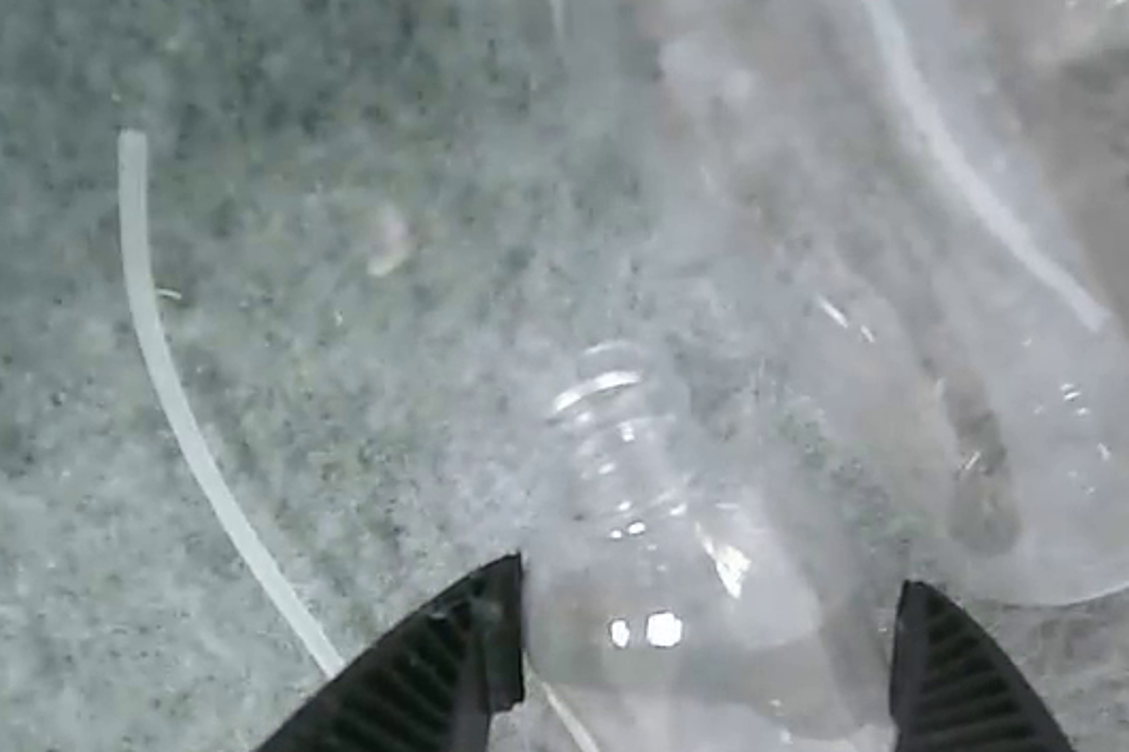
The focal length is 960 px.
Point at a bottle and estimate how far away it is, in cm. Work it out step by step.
Pixel: (723, 699)
Edge pixels: (577, 741), (816, 589)
Size in pixels = sqrt((816 - 577)^2 + (741 - 589)^2) = 283 px
Actual size ≈ 4.6 cm
Distance = focal length * actual size / size in pixels = 960 * 4.6 / 283 = 15.6 cm
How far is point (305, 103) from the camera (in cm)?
12.7
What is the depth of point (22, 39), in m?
0.121
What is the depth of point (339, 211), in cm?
13.1
